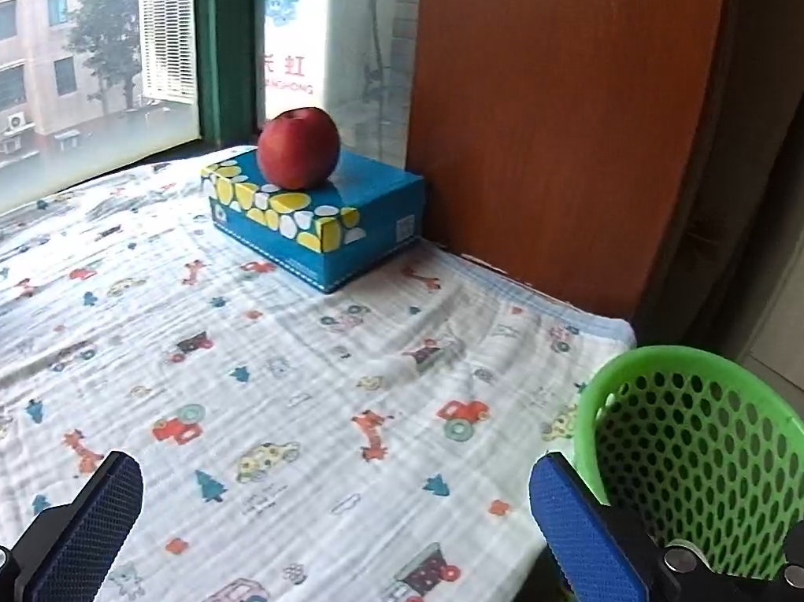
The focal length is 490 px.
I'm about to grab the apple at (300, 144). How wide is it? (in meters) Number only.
0.083
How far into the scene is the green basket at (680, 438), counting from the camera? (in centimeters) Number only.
37.5
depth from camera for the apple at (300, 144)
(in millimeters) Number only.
455
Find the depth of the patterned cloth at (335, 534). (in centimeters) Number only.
28.6
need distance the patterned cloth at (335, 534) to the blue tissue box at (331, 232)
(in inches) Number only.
10.5
